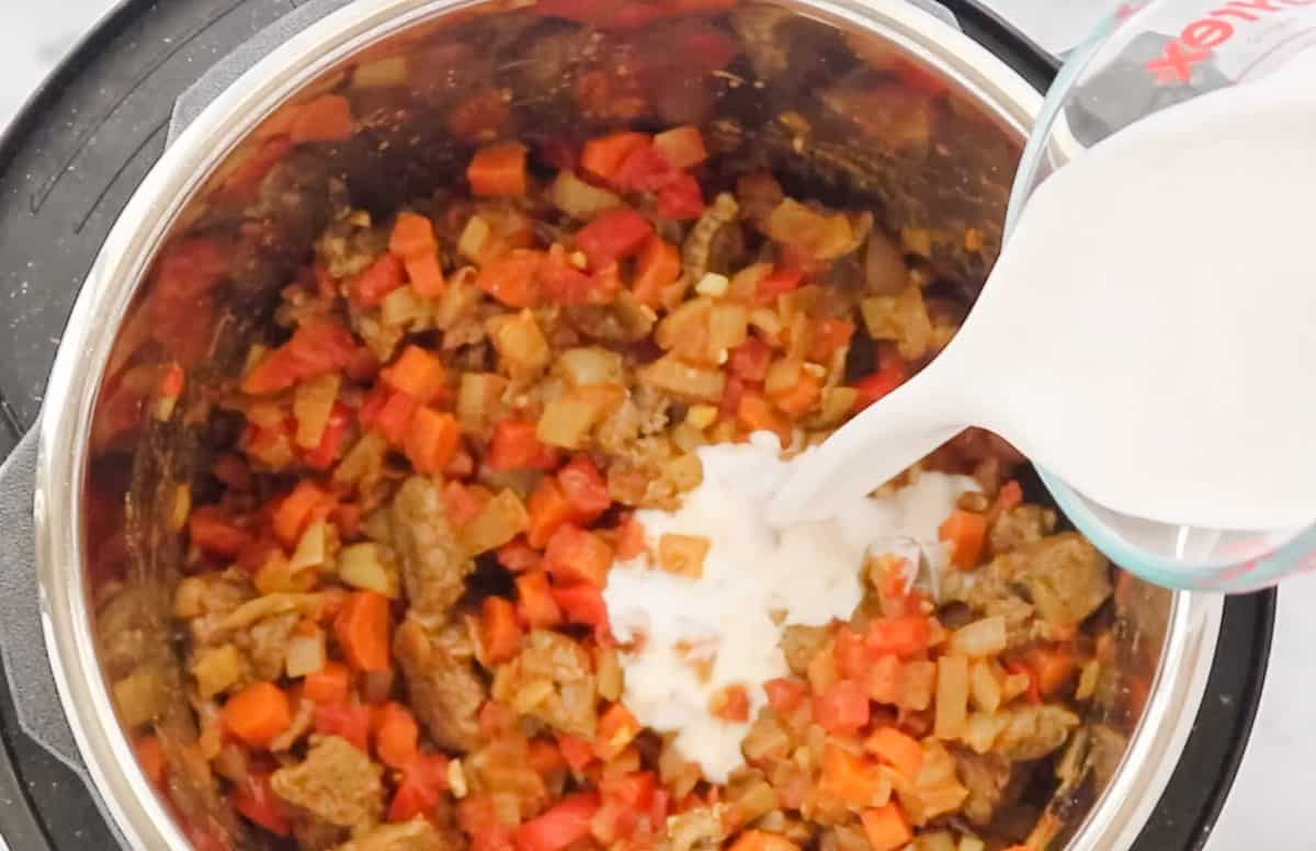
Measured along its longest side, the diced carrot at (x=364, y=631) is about seventeen millimetres.
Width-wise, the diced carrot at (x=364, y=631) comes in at twelve millimetres.
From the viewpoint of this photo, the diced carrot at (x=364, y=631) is four hundred forty-three millimetres away.
